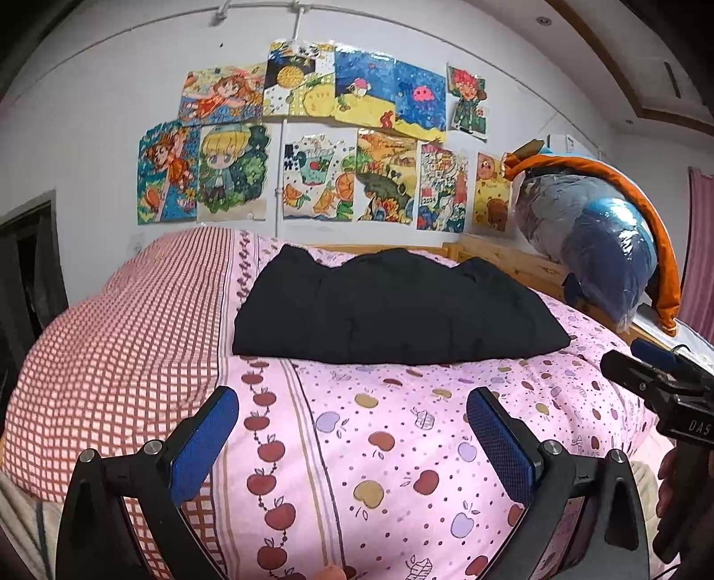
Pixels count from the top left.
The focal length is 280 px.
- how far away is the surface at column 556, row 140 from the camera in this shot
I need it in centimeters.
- Maybe 106.3 cm.
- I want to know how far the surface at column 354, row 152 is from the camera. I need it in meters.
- It's roughly 0.884 m from the lens.
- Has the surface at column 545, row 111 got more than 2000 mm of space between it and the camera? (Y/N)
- N
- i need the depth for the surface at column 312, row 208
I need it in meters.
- Estimated at 0.918 m.
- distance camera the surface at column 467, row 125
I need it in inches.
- Approximately 37.5 in.
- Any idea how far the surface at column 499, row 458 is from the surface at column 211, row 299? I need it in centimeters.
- Estimated: 35.9 cm.
